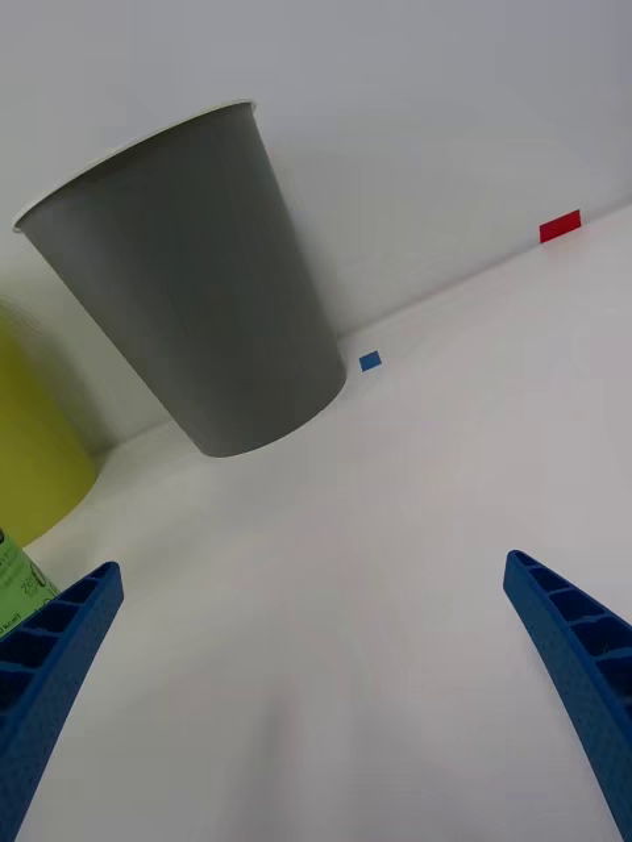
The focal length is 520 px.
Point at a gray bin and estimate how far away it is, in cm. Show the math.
Location: (198, 291)
Edge pixels: (125, 149), (259, 446)
Size in the image = √((259 − 125)² + (446 − 149)²) = 326 px
Actual size ≈ 22.9 cm
Distance = focal length × actual size / size in the image = 520 × 22.9 / 326 = 36.5 cm
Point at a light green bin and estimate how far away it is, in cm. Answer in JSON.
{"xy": [32, 447], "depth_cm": 46.2}
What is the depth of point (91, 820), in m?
0.197
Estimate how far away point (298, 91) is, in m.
0.476
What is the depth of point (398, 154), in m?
0.507
